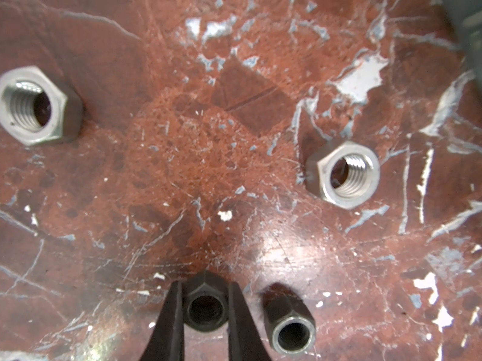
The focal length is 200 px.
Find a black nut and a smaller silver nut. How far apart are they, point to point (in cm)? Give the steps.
Black nut: at (205, 287), depth ~ 8.7 cm
Smaller silver nut: at (290, 322), depth ~ 9.1 cm
Difference across the image ~ 4.1 cm
Depth difference = 9.1 - 8.7 = 0.4 cm
Straight-line distance = sqrt(difference across the image**2 + depth difference**2) = sqrt(4.1**2 + 0.4**2) = 4.1 cm
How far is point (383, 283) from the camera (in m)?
0.10
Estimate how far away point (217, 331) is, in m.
0.07
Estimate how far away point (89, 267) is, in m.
0.10
